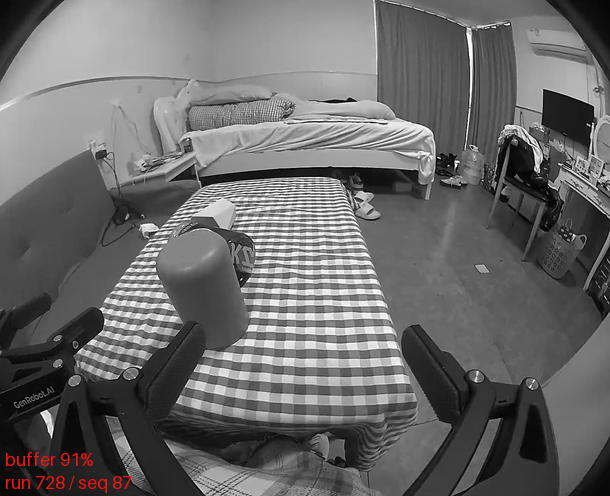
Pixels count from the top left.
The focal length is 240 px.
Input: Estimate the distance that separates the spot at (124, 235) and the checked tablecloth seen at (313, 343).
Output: 1.041 meters.
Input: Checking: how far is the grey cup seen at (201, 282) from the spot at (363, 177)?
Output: 1.956 meters.
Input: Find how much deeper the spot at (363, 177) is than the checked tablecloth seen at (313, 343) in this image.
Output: 1.686 meters.
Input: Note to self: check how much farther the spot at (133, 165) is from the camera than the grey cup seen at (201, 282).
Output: 1.001 meters.
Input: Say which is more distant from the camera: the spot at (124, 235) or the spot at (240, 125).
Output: The spot at (240, 125).
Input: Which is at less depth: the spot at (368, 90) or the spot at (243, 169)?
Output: The spot at (243, 169).
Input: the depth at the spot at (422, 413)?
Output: 0.521 meters.
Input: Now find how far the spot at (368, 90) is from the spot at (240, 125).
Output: 2.024 meters.
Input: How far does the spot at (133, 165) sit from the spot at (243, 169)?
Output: 0.813 meters.
